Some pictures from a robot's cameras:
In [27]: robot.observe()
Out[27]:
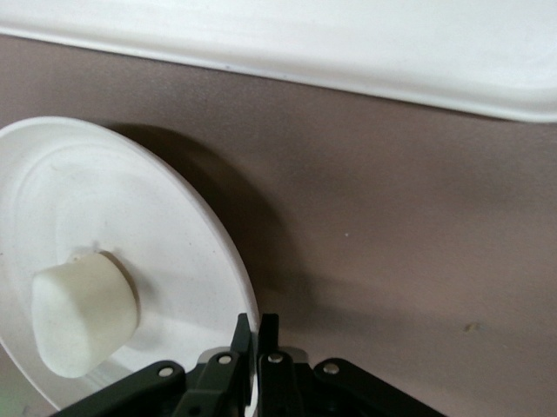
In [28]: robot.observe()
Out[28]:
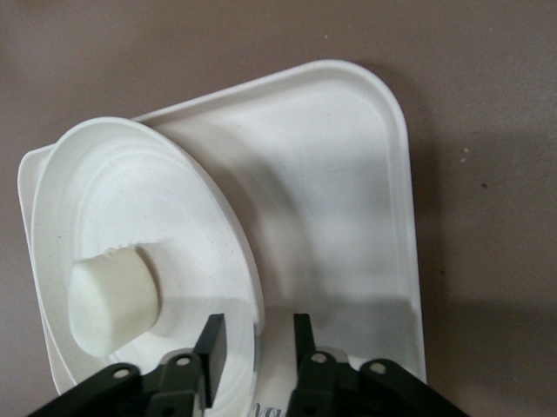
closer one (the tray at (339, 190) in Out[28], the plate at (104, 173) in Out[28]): The tray
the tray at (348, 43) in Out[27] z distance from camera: 12 centimeters
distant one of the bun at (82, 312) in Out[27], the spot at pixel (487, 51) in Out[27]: The bun at (82, 312) in Out[27]
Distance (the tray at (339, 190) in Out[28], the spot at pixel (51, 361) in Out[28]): 31 centimeters
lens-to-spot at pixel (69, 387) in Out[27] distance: 22 centimeters
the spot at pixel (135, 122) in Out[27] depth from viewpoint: 17 centimeters
